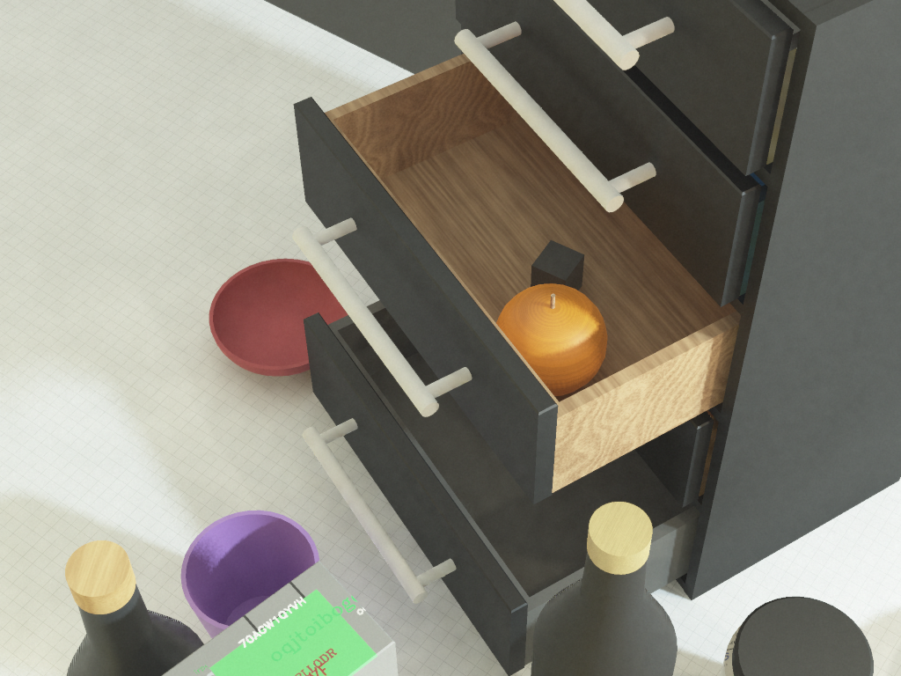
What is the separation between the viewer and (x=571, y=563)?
42.48 inches

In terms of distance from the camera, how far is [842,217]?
2.662 ft

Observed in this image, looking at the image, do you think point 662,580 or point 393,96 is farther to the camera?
point 662,580

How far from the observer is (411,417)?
45.42 inches

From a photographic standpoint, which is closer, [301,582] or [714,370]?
[301,582]

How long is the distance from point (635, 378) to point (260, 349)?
430 mm

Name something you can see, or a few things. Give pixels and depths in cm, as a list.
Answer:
- bowl [270,315]: 122.2 cm

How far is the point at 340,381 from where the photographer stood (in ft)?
3.559

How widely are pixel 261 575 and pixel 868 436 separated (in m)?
0.405

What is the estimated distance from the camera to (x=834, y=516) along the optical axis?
3.638ft

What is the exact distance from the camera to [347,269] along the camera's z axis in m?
1.255

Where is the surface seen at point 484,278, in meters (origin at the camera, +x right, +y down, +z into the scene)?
(0.021, -0.036, 0.977)

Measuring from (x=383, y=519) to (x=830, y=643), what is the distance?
332mm

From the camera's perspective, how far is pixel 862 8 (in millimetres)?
689

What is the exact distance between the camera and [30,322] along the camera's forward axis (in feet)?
4.023

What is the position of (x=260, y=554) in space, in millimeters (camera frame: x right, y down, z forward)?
(-123, 140, 1045)

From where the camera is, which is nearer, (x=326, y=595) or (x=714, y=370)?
(x=326, y=595)

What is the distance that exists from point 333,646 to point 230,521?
0.987ft
